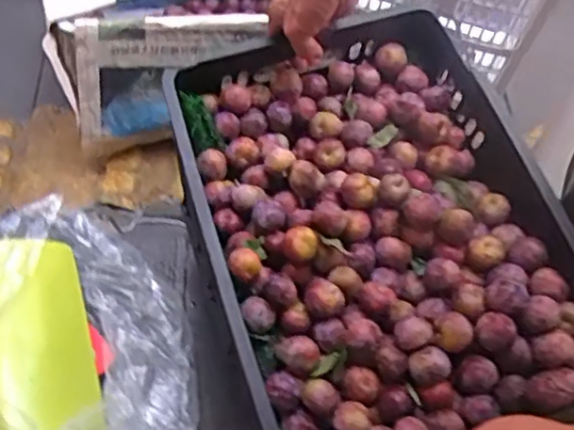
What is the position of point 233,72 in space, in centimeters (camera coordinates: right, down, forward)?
(-6.6, -17.0, 76.9)

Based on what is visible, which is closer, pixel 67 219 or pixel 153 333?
pixel 153 333

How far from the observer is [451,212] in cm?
69.4

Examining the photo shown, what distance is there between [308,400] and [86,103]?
0.646 metres

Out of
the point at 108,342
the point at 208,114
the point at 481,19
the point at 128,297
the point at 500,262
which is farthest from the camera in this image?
the point at 481,19

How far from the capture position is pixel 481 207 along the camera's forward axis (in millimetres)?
725

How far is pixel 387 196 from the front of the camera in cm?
70.0

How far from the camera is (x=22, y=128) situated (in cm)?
118.1

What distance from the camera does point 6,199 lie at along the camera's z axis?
109.2 centimetres

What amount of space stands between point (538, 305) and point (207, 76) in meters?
0.427

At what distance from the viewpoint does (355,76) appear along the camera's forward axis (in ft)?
2.652

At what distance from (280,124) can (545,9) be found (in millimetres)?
567

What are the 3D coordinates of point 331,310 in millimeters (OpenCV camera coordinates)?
(42, 94, 645)

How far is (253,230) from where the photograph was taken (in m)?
0.705

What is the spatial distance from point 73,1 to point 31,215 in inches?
14.06

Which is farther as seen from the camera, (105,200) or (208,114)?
(105,200)

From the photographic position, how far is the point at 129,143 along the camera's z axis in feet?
3.752

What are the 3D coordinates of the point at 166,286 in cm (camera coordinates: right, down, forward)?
(-19.7, 11.7, 103.0)

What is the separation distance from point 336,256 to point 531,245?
0.196 metres

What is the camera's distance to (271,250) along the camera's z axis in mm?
681

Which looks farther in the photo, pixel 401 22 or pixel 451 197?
pixel 401 22

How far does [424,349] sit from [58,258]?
0.604m

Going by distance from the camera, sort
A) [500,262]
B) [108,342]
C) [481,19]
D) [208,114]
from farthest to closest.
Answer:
1. [481,19]
2. [108,342]
3. [208,114]
4. [500,262]
